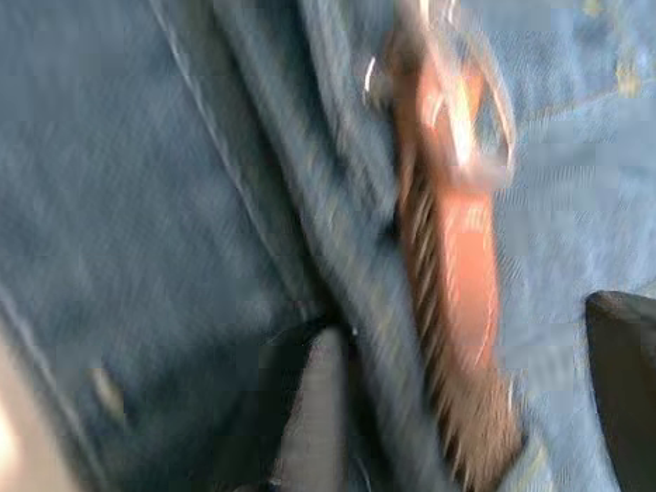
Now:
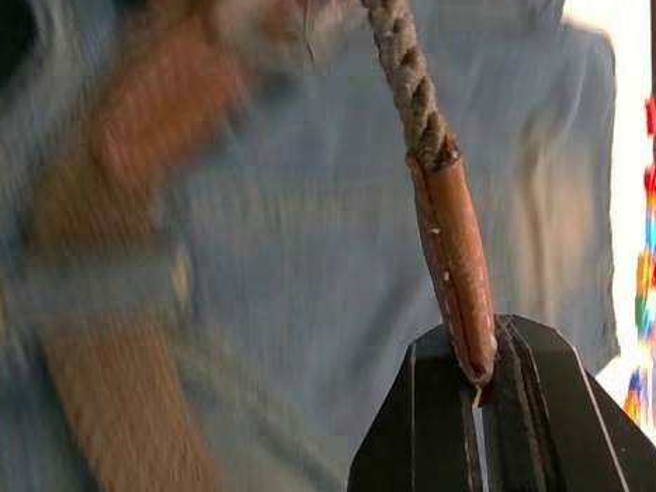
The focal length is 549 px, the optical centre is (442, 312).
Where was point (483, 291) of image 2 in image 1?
moved
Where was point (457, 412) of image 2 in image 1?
on the gripper
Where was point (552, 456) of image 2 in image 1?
on the gripper
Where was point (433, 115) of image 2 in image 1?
moved
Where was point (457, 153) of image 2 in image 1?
moved
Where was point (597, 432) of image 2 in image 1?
on the gripper
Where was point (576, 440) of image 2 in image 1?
on the gripper
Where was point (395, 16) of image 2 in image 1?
moved
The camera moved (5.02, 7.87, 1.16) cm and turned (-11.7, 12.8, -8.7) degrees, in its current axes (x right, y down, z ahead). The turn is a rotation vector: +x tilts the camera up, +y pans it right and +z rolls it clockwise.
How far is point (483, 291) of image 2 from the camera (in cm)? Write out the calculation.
Match in image 1: it moved, so can't triangulate
Estimated depth: about 7.1 cm
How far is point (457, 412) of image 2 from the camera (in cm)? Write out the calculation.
Match in image 1: it moves with the camera, so can't triangulate
Estimated depth: about 6.7 cm
